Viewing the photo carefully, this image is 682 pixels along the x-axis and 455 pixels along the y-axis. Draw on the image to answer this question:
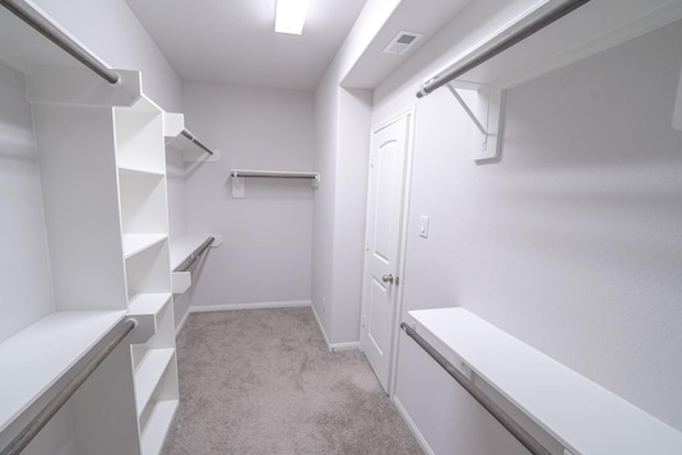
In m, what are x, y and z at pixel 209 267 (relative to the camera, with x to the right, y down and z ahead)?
(-1.69, 0.50, 3.32)

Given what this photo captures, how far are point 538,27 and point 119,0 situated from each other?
226cm

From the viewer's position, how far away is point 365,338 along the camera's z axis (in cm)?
259

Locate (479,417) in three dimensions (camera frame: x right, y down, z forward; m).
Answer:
(0.61, 0.85, 1.28)

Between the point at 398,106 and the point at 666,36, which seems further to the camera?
the point at 398,106

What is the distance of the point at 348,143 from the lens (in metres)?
2.45

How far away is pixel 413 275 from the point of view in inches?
70.1

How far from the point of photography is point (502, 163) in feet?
3.87

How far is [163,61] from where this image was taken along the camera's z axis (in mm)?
2359

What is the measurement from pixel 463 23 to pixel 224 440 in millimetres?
2662

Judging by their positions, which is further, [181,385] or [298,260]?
[298,260]

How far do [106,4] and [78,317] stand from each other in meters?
1.72

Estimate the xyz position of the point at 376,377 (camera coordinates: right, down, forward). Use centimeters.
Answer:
(27, 127, 234)

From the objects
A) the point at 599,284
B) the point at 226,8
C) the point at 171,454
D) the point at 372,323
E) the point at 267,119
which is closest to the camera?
the point at 599,284

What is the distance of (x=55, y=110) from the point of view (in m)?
1.00

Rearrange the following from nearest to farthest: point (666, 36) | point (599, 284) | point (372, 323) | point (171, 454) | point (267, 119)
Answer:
point (666, 36)
point (599, 284)
point (171, 454)
point (372, 323)
point (267, 119)

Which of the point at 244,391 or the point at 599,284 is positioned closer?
the point at 599,284

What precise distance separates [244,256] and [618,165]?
3.34 metres

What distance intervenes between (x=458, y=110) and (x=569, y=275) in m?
0.87

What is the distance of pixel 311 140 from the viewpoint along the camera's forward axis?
3.45m

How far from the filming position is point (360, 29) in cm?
187

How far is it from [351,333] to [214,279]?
73.6 inches

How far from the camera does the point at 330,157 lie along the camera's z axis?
2.64 meters
